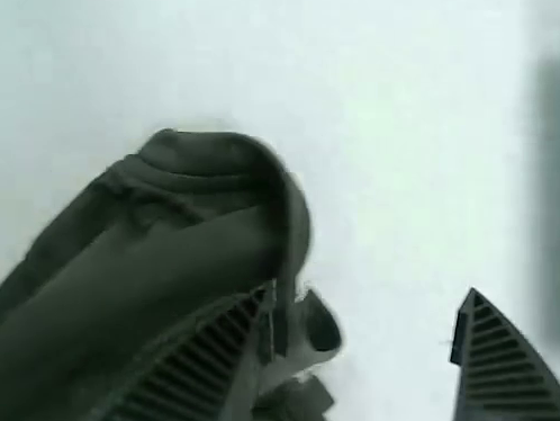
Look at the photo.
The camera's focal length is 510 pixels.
Query: What's the extra depth of the point at (146, 1) beyond the point at (157, 388)?
Result: About 11.2 cm.
Query: Can you see whether the point at (131, 180) or the point at (514, 356) is farther from the camera?
Result: I think the point at (131, 180).
Query: The point at (99, 39) — depth?
Result: I'd say 20.9 cm.
Query: Please report the distance between the lens and the point at (180, 42).
Result: 20.3 cm from the camera.
Query: Give me the depth of the point at (34, 242).
Result: Maybe 21.6 cm.
